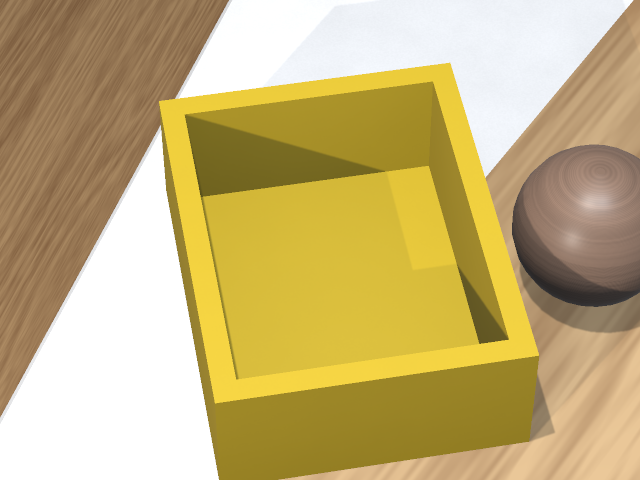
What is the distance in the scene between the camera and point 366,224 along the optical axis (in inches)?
31.56

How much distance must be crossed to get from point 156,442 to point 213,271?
6.1 centimetres

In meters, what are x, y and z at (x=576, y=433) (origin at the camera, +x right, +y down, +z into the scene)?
(0.084, 0.063, 0.747)

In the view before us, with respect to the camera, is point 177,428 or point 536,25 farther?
point 536,25

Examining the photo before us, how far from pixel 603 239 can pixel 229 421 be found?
13.7 centimetres

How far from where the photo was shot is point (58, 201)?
6.345ft

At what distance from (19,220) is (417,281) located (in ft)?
3.844

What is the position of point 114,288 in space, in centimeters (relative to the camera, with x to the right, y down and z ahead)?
(-7.1, 1.7, 78.8)

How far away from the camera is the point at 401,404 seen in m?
0.716

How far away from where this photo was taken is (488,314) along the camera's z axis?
2.438 ft

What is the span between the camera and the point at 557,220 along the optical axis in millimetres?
746

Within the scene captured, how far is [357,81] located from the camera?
2.580ft

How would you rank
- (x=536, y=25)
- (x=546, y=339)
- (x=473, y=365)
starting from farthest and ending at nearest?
1. (x=536, y=25)
2. (x=546, y=339)
3. (x=473, y=365)

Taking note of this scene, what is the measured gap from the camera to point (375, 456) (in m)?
0.736

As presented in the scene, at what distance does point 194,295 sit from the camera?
728 mm

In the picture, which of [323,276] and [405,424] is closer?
[405,424]

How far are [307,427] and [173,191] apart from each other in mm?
101
